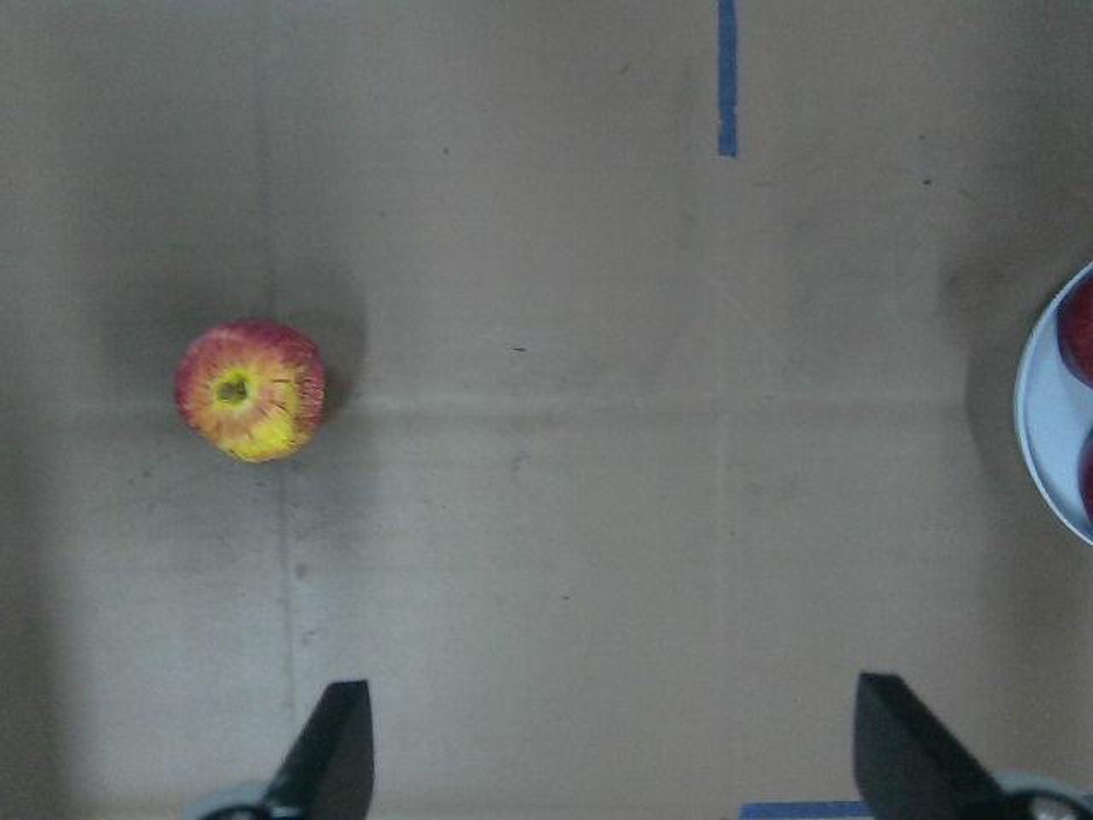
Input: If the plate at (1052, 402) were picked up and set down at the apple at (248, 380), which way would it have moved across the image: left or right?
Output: left
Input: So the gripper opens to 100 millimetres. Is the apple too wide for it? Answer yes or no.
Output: No.
